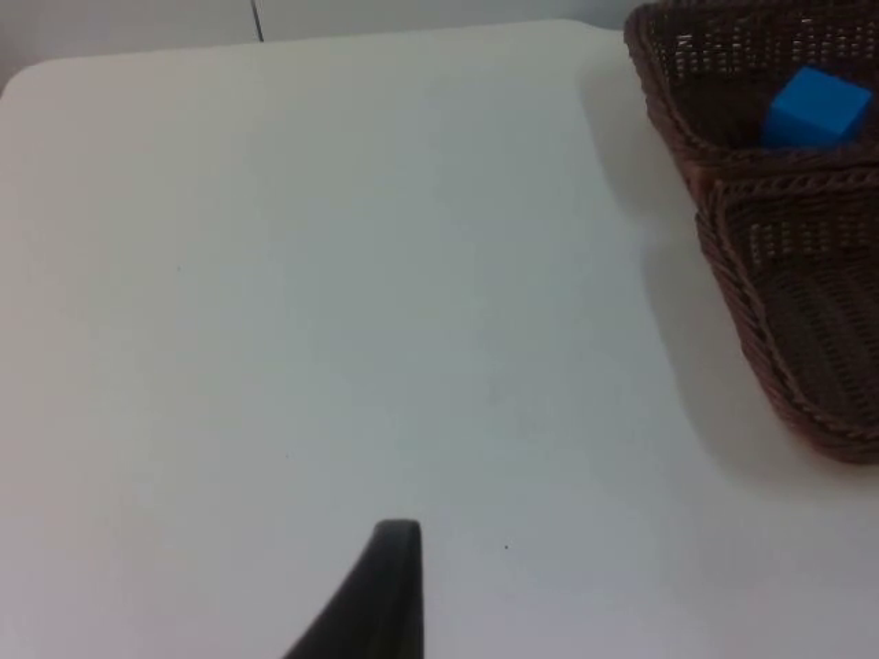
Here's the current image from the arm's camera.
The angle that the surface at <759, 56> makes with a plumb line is 19°.
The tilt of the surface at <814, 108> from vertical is 86°.
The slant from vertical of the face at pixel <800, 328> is 88°.
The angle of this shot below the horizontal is 49°.
